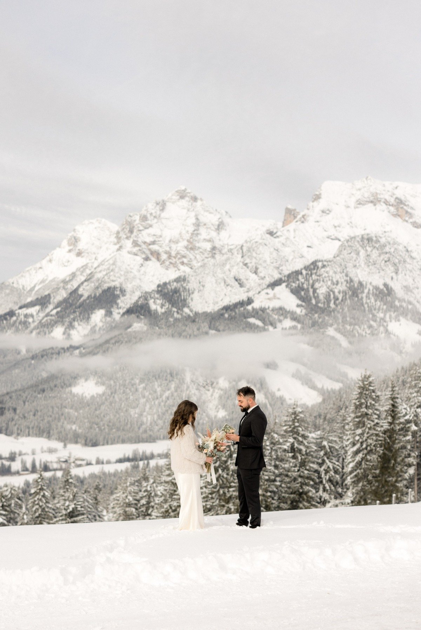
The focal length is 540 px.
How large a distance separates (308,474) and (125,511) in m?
24.3

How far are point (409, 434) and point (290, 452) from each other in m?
9.19

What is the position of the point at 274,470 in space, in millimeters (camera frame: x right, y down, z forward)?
(4984, 12031, 41938)

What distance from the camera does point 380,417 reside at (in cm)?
4178

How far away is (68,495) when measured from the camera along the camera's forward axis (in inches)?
2109

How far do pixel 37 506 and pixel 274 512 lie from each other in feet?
129

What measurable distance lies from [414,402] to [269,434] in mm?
12042

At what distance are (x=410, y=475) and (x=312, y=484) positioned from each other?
811cm

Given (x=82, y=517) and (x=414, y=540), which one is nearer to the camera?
(x=414, y=540)

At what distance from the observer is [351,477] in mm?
41312

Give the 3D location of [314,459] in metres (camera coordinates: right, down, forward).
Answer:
(8.45, 11.77, 44.00)

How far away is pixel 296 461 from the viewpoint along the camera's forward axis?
42.8m

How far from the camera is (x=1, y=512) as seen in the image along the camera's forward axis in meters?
50.5

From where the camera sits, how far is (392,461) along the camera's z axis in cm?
4088

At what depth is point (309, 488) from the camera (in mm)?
42656

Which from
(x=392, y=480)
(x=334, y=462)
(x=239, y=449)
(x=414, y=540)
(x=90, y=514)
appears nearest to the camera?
(x=414, y=540)

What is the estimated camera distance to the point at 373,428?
40.7 m

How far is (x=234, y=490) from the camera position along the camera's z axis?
41594mm

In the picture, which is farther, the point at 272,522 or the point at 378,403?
the point at 378,403

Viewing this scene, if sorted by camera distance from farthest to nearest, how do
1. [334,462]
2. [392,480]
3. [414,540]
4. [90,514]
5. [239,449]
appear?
[90,514] > [334,462] > [392,480] > [239,449] > [414,540]

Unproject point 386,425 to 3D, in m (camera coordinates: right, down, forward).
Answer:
(13.26, 8.37, 40.91)

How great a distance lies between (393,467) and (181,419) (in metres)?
34.1

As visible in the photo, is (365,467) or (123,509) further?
(123,509)
